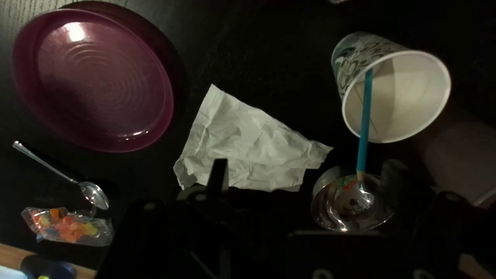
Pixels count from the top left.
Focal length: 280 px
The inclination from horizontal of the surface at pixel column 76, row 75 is 0 deg.
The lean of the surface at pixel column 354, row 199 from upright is 39 deg.
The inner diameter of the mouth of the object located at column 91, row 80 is 18cm.
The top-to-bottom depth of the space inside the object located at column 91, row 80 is 2cm.
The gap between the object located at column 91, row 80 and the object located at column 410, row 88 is 19cm.
